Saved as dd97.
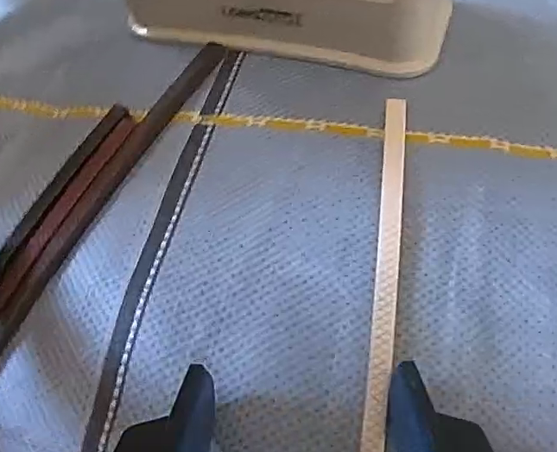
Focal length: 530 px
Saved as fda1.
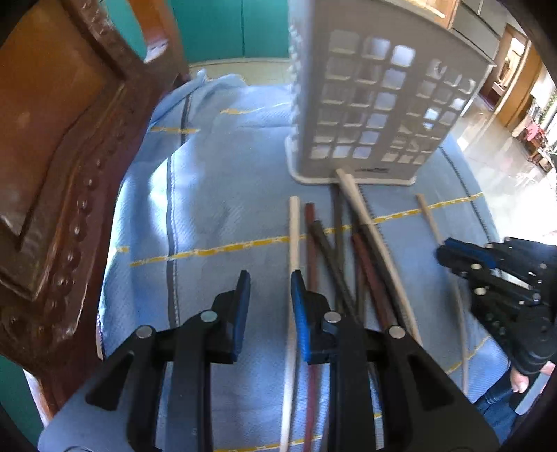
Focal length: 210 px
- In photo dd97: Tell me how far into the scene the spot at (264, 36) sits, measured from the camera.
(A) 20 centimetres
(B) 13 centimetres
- A
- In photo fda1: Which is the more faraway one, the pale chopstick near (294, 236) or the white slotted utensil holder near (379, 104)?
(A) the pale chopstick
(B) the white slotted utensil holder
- A
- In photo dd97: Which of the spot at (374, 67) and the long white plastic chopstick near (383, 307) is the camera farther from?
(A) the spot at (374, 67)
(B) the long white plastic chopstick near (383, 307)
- A
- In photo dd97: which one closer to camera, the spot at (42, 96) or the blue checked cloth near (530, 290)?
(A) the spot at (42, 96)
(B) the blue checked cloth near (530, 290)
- B
